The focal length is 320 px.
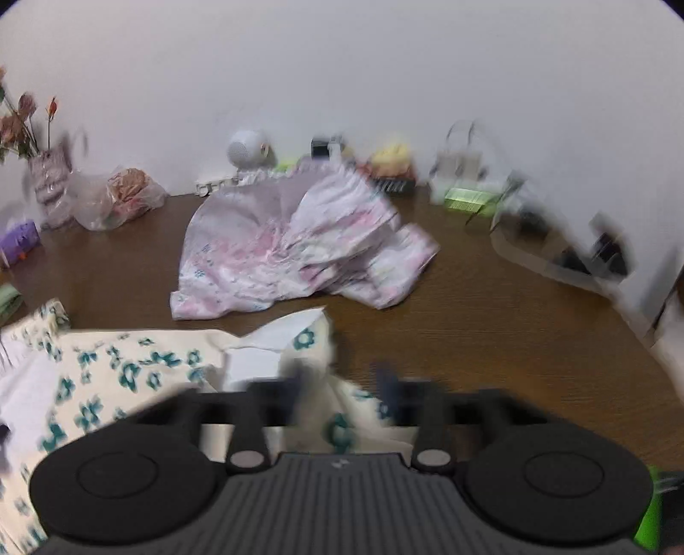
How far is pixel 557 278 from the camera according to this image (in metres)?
0.34

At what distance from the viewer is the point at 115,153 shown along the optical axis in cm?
65.1

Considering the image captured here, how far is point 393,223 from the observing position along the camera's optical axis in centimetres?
30.7

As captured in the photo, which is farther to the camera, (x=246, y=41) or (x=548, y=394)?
(x=246, y=41)

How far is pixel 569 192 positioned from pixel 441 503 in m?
0.75

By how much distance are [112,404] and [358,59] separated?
0.65m

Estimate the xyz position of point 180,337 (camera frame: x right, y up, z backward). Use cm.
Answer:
(-14.3, -4.0, -25.0)

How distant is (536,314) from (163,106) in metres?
0.83

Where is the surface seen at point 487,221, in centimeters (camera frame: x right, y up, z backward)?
(22.8, 11.1, -46.8)

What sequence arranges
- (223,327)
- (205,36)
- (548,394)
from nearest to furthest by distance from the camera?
(548,394)
(223,327)
(205,36)

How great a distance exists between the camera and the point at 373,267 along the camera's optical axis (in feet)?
1.01

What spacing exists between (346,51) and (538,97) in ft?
1.28

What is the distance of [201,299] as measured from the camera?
0.30 meters

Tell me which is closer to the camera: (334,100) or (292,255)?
(292,255)

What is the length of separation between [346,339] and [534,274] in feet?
0.83

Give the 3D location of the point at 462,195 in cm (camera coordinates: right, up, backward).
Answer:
(19.7, 16.0, -49.3)

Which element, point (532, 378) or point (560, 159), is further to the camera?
point (560, 159)

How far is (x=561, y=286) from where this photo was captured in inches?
12.73

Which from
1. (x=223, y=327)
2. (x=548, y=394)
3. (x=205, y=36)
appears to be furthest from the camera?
(x=205, y=36)

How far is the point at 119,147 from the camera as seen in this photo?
640mm

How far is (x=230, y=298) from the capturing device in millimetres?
298

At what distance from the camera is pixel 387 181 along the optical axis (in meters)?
0.54

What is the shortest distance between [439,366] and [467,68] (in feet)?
1.83
